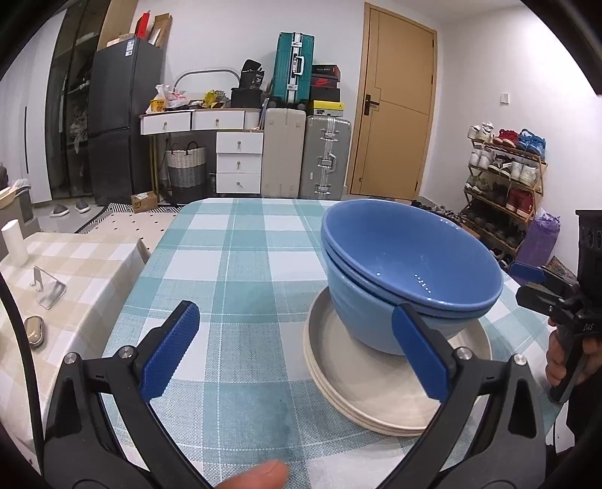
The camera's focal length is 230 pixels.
> Say the depth of the surface at (249, 357). Give it in centimeters.
approximately 24.5 cm
> How far is the surface at (266, 288) located from the surface at (260, 323)? Give it in centimeters.
approximately 7.7 cm
> How much extra distance from the camera does the surface at (318, 44) have compared with the surface at (266, 288)? Give it in centimeters.
approximately 171.1 cm
> From where this photo was taken, how far away is the surface at (260, 323)? Give it in centimeters.
approximately 29.6 cm
> What's the depth of the surface at (286, 70) in this frame? Give it in centimeters.
approximately 187.6 cm
> From the camera's point of view, is the surface at (401, 213) or the surface at (409, 87) farther away?
the surface at (409, 87)
> I want to know how far the surface at (286, 70) is from the surface at (409, 87). Give it in centimeters.
approximately 192.3 cm
> What distance separates the surface at (401, 213) from the surface at (249, 357)? Give it in centimeters.
approximately 28.0 cm
